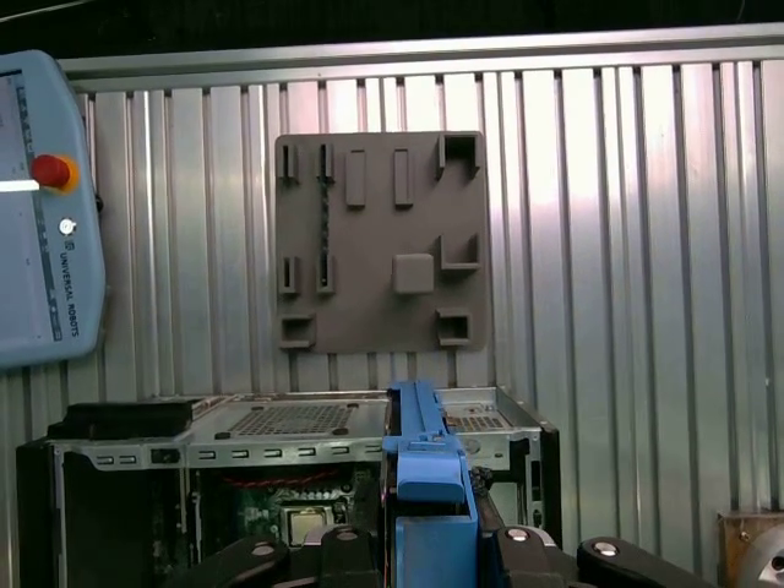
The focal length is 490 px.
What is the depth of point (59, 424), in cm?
33.9
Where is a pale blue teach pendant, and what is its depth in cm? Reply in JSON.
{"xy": [43, 208], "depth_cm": 45.3}
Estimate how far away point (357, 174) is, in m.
0.469
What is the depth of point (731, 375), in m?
0.480
